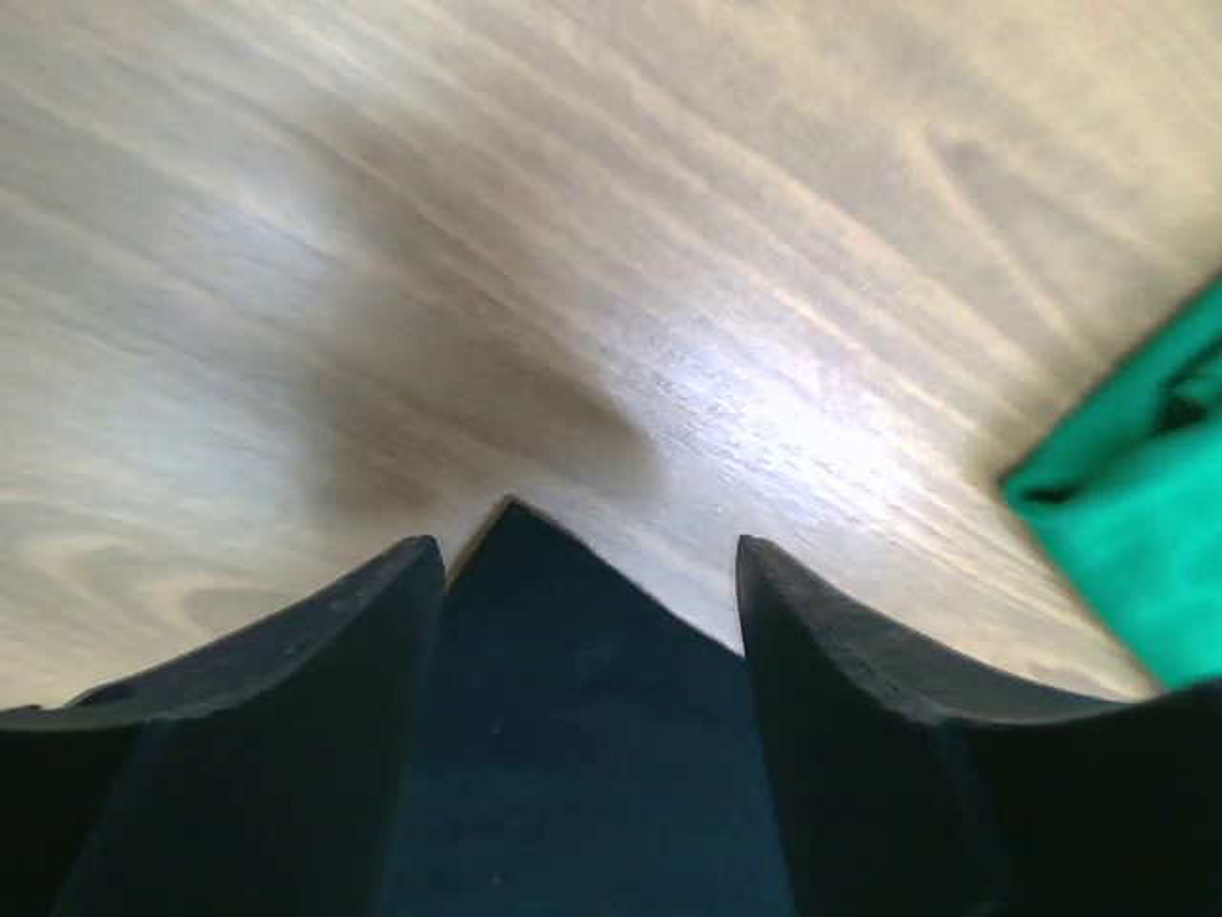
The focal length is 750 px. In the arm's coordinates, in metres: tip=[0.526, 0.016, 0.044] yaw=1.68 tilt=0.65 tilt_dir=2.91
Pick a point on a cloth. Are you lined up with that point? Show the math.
Cloth: at (1117, 495)
Going straight down, the gripper lands at: (566, 513)
Gap right in the picture ≈ 0.128 m
Gap up in the picture ≈ 0.001 m
Picture right, in the arm's axes = (cos(yaw), sin(yaw)) = (cos(1.68), sin(1.68)) = (-0.109, 0.994)
Picture up, in the arm's axes = (-sin(yaw), cos(yaw)) = (-0.994, -0.109)
Move = gap right * picture right + gap up * picture up = 0.128 * (-0.109, 0.994) + 0.001 * (-0.994, -0.109) = (-0.015, 0.127) m
Goal = tip + move = (0.526, 0.016) + (-0.015, 0.127) = (0.511, 0.143) m
Distance to move = sqrt((-0.015)^2 + 0.127^2) = 0.128 m
Lined up (within 0.02 m)? 0.128 >= 0.02, so no
